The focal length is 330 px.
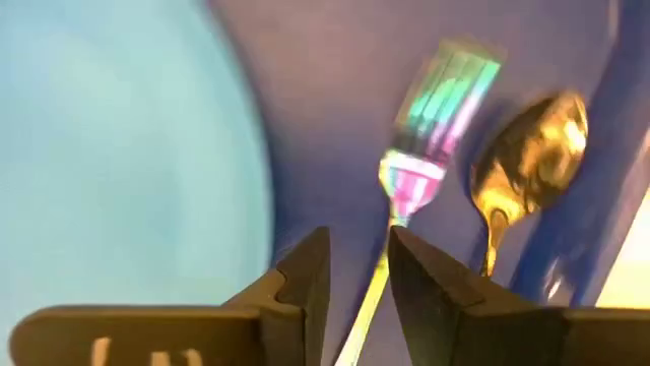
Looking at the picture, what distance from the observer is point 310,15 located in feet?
0.44

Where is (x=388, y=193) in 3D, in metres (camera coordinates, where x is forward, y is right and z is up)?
(0.140, 0.026, -0.003)

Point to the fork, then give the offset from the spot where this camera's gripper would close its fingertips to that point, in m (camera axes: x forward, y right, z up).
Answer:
(438, 112), offset (0.026, 0.035, 0.049)

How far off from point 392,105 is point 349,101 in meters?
0.02

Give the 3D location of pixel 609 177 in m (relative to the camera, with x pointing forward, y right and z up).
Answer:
(0.131, 0.113, 0.004)

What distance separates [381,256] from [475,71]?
8.6 cm

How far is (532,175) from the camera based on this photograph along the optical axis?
0.431 ft

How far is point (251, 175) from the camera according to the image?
13.6 cm

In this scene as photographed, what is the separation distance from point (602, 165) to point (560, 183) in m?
0.02

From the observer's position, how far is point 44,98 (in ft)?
0.42

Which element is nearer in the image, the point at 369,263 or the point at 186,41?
the point at 186,41

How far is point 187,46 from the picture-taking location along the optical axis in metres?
0.13

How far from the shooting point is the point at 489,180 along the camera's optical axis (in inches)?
5.27

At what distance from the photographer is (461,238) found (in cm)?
14.3

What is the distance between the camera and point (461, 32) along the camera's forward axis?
133 millimetres

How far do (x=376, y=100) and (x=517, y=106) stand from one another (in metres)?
0.06
